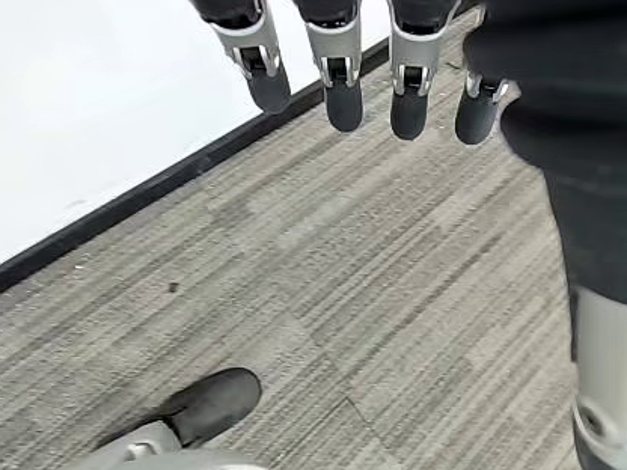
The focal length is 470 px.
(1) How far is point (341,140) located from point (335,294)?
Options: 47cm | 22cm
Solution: 22cm
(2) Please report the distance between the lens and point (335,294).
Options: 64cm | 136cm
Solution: 64cm
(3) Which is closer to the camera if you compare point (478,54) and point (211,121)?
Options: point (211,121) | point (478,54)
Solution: point (478,54)
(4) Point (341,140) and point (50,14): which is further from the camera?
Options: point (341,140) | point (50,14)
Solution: point (341,140)
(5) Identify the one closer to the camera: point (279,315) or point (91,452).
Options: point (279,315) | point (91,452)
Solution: point (91,452)
